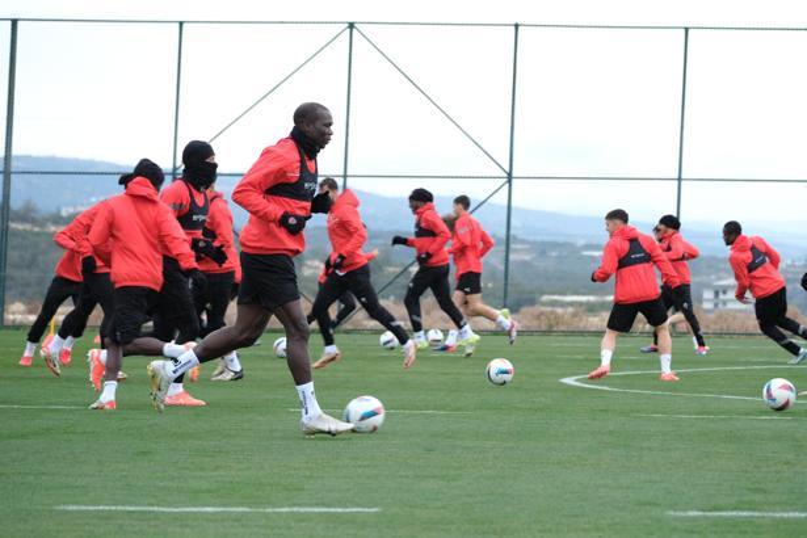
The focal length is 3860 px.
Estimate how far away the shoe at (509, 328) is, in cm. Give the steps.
Opposite edges: (503, 308), (513, 344)
True size across the view ≈ 44.0 cm
Size in the image = √((513 − 503)² + (344 − 308)²) = 37 px
Distance from the camera = focal length × true size ÷ size in the image = 3860 × 44.0 ÷ 37 = 4590.3 cm
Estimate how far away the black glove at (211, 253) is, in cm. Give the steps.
Opposite edges: (191, 247), (226, 254)
True size across the view ≈ 25.1 cm
Size in the image = √((226 − 191)² + (254 − 247)²) = 36 px
Distance from the camera = focal length × true size ÷ size in the image = 3860 × 25.1 ÷ 36 = 2691.3 cm
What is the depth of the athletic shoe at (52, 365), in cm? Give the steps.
Opposite edges: (48, 350), (58, 377)
True size across the view ≈ 24.8 cm
Size in the image = √((58 − 48)² + (377 − 350)²) = 29 px
Distance from the camera = focal length × true size ÷ size in the image = 3860 × 24.8 ÷ 29 = 3301.0 cm
